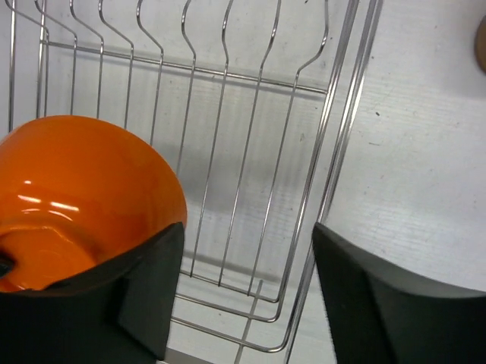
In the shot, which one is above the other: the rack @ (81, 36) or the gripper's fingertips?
In the shot, the rack @ (81, 36) is above the gripper's fingertips.

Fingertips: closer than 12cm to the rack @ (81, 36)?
no

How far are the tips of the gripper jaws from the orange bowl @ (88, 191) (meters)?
Estimated at 0.074m.

